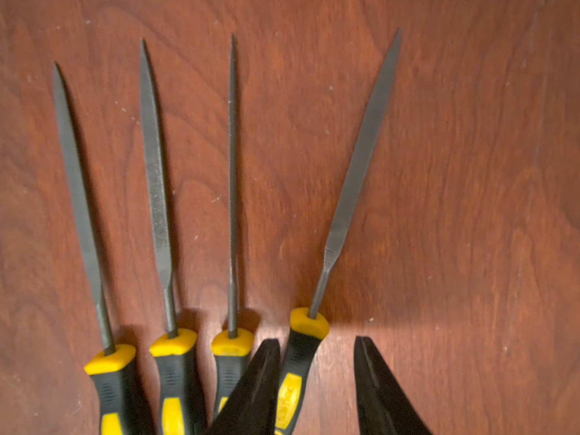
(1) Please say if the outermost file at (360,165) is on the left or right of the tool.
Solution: Right.
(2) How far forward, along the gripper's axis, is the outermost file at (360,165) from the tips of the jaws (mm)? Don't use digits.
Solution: Forty millimetres.
